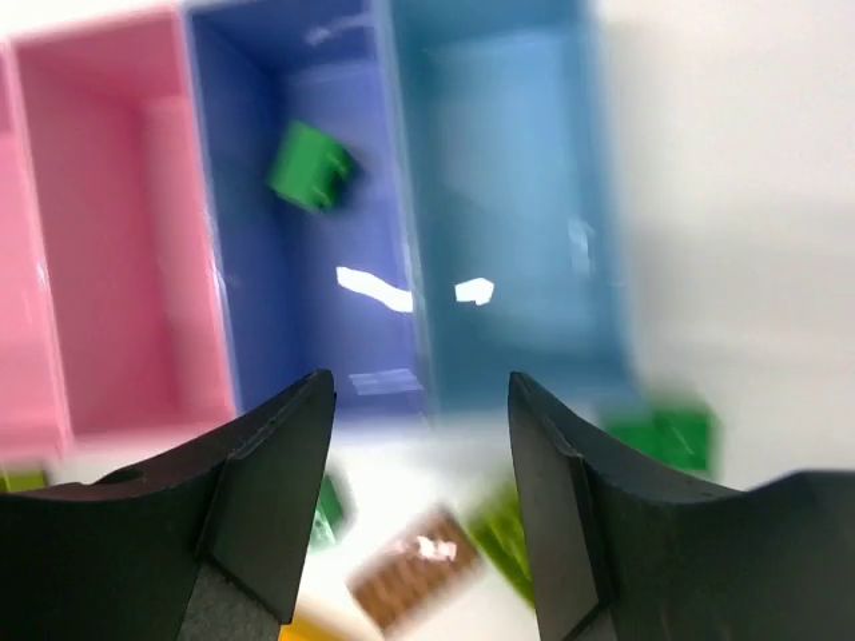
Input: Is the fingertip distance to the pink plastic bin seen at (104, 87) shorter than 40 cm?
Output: Yes.
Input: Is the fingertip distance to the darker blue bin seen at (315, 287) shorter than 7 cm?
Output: No.
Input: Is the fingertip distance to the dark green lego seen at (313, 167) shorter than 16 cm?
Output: Yes.
